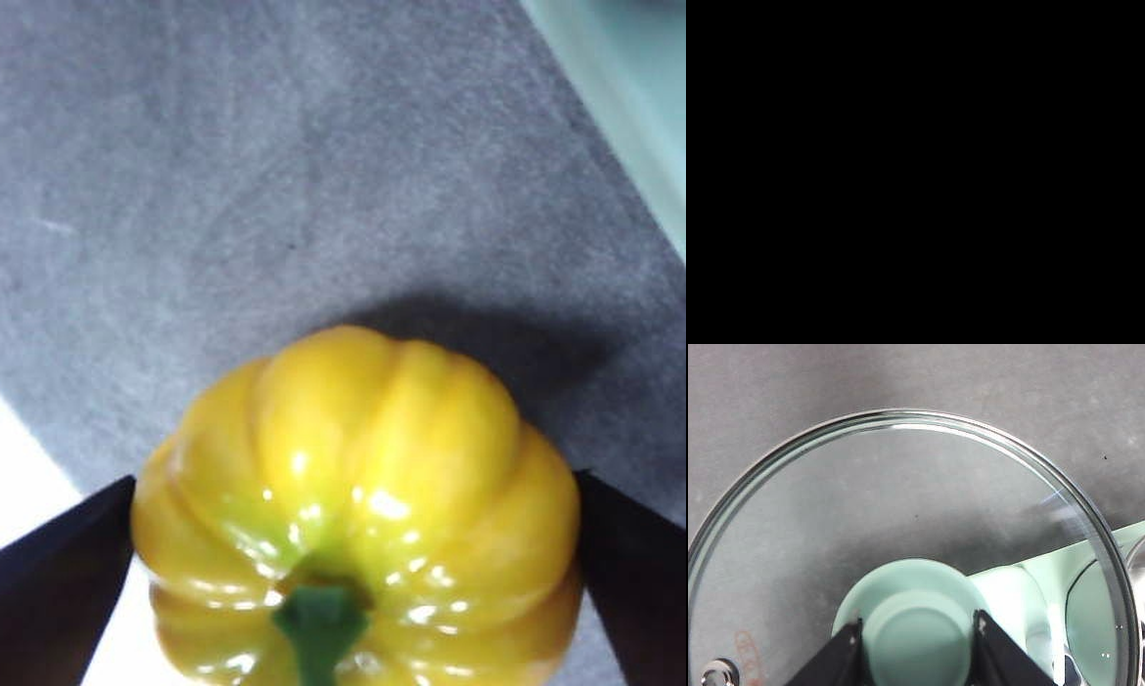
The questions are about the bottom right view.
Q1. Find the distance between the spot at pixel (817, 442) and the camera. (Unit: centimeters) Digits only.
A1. 15.6

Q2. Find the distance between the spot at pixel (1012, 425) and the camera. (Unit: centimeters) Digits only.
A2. 50.7

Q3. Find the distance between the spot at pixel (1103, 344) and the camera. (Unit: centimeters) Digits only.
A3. 55.0

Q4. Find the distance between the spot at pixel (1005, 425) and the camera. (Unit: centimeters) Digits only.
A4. 50.7

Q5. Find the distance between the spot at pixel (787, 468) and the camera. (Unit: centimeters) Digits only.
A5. 15.5

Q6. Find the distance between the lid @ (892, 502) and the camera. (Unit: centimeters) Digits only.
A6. 46.3

